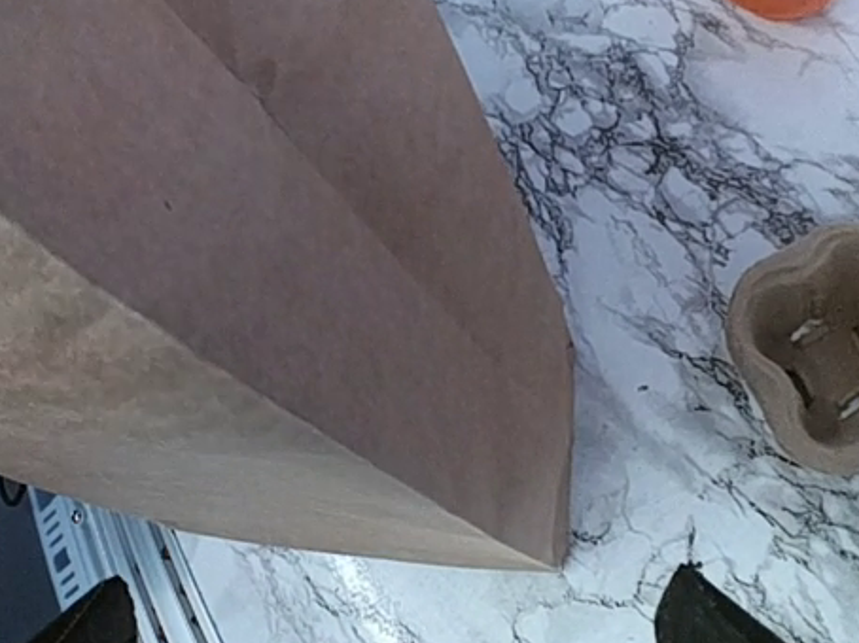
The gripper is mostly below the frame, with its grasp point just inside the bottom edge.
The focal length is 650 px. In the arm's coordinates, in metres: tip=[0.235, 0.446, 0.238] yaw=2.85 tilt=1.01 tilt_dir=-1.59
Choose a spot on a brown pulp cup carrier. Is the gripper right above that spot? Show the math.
Brown pulp cup carrier: at (854, 326)
Going straight down, the gripper lands at: (581, 609)
Offset right in the picture ≈ 0.157 m
Offset up in the picture ≈ 0.111 m
Picture right, in the arm's axes = (cos(yaw), sin(yaw)) = (cos(2.85), sin(2.85)) = (-0.958, 0.287)
Picture up, in the arm's axes = (-sin(yaw), cos(yaw)) = (-0.287, -0.958)
Move = offset right × picture right + offset up × picture up = 0.157 × (-0.958, 0.287) + 0.111 × (-0.287, -0.958) = (-0.182, -0.061) m
Goal = tip + move = (0.235, 0.446) + (-0.182, -0.061) = (0.053, 0.385) m
Distance to move = √((-0.182)² + (-0.061)²) = 0.192 m
Lined up (within 0.02 m)? 0.192 ≥ 0.02, so no
